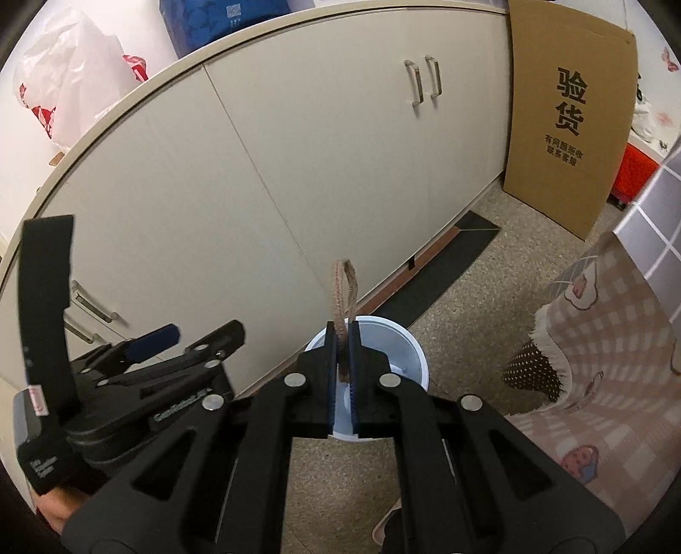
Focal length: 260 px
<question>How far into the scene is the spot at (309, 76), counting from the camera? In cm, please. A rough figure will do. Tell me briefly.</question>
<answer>It's about 31 cm away.</answer>
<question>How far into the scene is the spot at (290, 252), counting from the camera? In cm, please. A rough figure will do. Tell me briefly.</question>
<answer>It's about 49 cm away.</answer>
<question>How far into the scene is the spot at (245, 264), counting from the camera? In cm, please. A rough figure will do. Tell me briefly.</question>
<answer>It's about 44 cm away.</answer>
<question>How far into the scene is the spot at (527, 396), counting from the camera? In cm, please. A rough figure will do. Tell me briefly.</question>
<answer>It's about 51 cm away.</answer>
